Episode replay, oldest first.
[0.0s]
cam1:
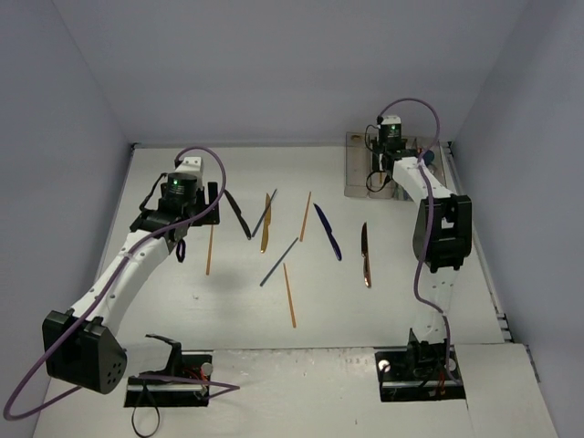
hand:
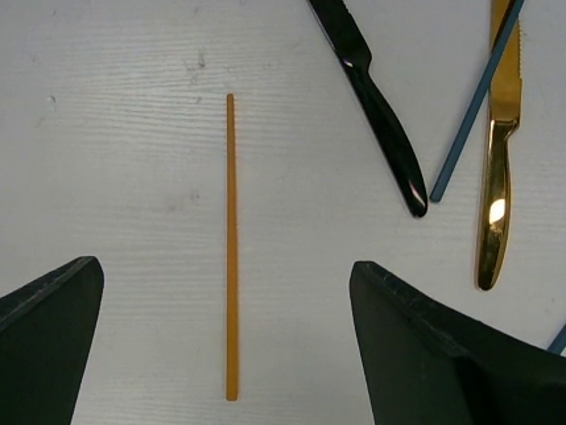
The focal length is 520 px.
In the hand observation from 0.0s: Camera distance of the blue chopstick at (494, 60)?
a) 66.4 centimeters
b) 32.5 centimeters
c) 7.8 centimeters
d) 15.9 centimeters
b)
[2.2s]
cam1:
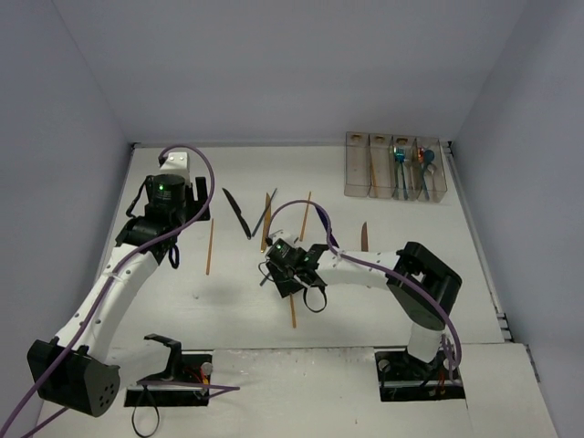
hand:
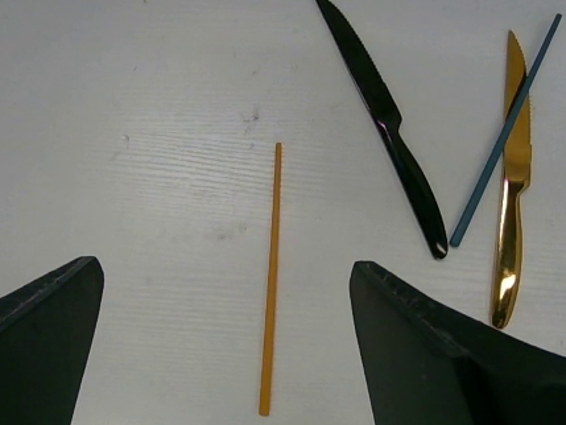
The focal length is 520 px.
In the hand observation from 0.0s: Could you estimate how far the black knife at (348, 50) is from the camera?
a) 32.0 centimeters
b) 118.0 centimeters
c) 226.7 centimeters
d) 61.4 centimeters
a)
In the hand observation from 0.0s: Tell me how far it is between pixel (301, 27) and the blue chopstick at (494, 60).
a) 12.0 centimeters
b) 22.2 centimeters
a)
